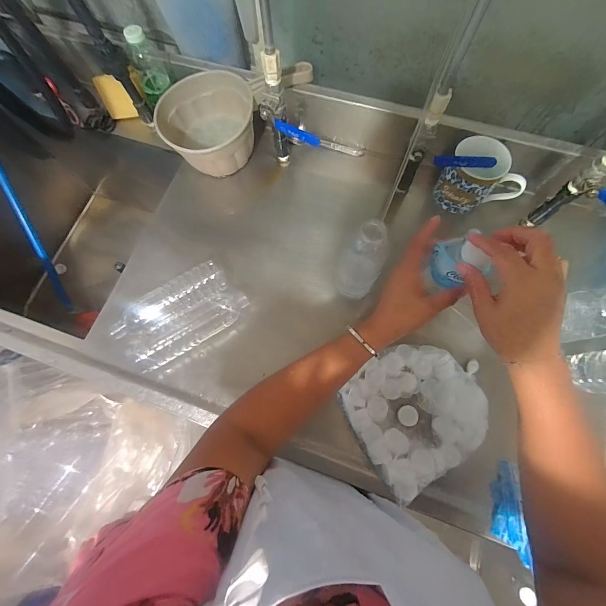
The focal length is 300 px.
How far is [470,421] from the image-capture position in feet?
1.492

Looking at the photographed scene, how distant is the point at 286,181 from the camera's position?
2.144ft

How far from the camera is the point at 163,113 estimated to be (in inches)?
21.89

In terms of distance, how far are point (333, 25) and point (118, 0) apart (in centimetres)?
51.2

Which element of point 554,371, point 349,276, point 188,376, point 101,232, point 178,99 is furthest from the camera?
point 101,232

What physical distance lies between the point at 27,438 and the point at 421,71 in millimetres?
1241

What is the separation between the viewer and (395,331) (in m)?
0.366

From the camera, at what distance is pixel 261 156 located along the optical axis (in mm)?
629

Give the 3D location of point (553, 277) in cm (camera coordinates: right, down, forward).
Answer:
(22.0, -2.2, 26.4)

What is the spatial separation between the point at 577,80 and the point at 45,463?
143.0cm

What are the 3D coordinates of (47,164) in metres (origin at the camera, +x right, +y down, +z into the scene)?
(-0.733, -0.398, 0.863)

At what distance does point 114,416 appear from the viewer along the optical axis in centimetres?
74.6

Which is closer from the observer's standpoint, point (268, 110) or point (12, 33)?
point (268, 110)

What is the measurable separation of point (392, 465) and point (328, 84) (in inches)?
27.47

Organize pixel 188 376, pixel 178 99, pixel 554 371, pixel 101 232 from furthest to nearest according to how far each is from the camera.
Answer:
pixel 101 232
pixel 178 99
pixel 188 376
pixel 554 371

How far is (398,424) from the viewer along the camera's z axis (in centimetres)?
46.6

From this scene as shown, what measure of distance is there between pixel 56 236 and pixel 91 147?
320mm

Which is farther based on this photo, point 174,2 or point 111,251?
point 111,251

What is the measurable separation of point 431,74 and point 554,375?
21.29 inches

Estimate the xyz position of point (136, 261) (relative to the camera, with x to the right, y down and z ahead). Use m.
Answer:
(-0.321, -0.081, 0.579)

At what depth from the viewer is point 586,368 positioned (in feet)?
1.474

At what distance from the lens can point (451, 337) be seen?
537mm
